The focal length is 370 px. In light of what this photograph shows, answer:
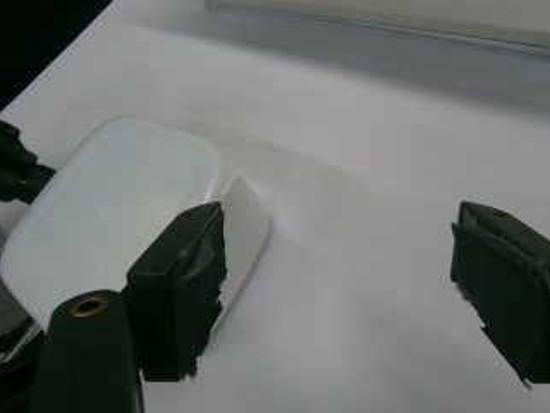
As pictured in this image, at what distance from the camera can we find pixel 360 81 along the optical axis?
0.250 metres

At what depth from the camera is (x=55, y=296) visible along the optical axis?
18.8 centimetres

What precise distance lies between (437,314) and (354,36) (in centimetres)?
20.7

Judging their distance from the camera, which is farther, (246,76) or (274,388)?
(246,76)

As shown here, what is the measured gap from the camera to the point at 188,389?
20.1 centimetres

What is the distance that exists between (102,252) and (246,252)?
7.1 cm

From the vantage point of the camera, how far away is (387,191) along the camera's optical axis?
0.662 ft

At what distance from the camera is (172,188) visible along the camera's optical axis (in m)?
0.184

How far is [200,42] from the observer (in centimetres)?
36.8

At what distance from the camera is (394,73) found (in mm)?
239

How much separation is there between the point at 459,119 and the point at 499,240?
0.483 feet

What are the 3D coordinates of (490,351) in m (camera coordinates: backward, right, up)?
(-0.146, 0.089, -0.060)

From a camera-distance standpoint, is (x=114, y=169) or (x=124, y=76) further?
(x=124, y=76)

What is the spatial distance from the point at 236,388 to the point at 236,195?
0.317ft

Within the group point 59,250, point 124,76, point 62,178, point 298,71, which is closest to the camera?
point 59,250

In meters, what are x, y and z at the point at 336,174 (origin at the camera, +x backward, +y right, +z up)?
(-0.223, 0.037, 0.019)

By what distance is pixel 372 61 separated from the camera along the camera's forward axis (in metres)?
0.254

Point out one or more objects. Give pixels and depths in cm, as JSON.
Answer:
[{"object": "container", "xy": [116, 214], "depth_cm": 19.5}]
